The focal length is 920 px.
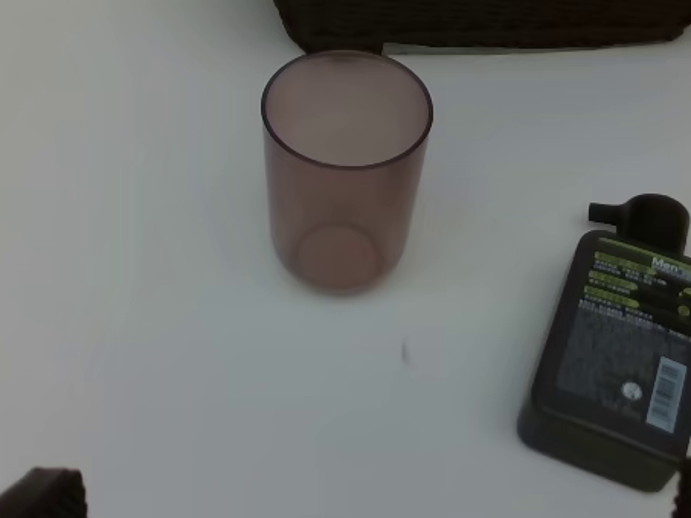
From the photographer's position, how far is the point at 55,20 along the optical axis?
53.2cm

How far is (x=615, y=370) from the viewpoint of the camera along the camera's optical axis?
380mm

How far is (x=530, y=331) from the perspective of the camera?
16.99 inches

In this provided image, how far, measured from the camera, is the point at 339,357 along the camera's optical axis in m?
0.419

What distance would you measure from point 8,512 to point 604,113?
461 mm

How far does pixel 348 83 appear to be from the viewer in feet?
1.315

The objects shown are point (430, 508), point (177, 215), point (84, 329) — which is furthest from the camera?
point (177, 215)

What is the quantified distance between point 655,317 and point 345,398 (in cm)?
13.8

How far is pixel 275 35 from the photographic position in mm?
535

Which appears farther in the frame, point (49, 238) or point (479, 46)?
point (479, 46)

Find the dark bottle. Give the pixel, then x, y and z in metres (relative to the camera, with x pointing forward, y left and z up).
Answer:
(627, 345), at (0.387, -0.118, -0.036)

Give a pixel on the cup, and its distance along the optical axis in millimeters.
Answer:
(345,169), 354 millimeters

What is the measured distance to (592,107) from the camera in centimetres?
51.6

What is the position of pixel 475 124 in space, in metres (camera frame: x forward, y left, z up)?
(0.504, -0.071, 0.074)

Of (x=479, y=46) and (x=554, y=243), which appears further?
(x=479, y=46)

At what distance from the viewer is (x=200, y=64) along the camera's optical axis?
1.704ft

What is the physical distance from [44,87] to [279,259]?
169mm

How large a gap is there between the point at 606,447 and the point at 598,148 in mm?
190

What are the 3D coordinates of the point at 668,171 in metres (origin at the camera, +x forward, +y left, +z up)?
(0.492, -0.171, 0.046)
